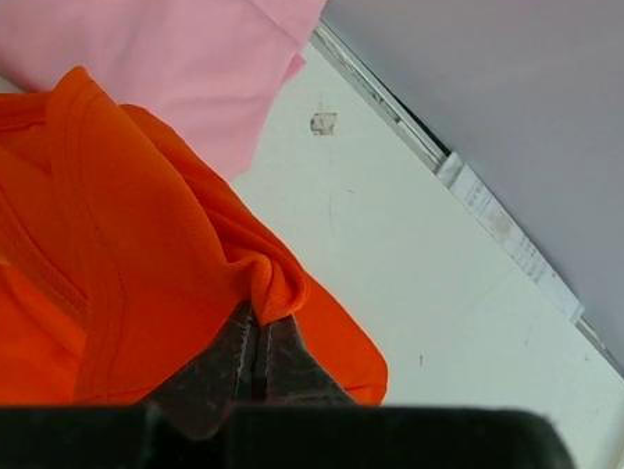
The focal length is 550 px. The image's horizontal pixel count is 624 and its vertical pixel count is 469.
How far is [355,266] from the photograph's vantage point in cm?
53.3

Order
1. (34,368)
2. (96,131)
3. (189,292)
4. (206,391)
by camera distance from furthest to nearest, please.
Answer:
(34,368)
(96,131)
(189,292)
(206,391)

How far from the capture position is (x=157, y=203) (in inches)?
6.67

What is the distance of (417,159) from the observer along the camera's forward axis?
1.888 feet

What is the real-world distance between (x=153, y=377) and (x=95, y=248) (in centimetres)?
5.0

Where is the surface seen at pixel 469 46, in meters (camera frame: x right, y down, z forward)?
(0.133, -0.159, 0.476)

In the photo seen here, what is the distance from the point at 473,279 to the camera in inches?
24.53

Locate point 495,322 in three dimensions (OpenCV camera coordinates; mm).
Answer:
(214, 103, 644)

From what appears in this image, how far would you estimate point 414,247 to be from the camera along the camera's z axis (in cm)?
57.5

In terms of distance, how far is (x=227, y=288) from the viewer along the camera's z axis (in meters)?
0.153

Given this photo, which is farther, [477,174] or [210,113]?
[477,174]

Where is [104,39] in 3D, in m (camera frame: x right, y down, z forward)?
(-0.145, -0.136, 0.377)

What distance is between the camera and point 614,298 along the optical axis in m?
0.705

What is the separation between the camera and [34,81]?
35.9cm

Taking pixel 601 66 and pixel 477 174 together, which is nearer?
pixel 601 66

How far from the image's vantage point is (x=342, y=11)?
0.515 metres

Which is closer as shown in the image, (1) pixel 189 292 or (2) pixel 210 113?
(1) pixel 189 292

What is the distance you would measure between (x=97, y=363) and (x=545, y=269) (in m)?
0.660

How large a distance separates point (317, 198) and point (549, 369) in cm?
40.9

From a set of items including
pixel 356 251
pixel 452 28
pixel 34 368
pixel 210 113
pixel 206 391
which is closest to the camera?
pixel 206 391

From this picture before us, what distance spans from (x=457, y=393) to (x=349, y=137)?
1.018 ft

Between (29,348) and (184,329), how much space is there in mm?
241

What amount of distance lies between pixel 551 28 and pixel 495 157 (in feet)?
0.627
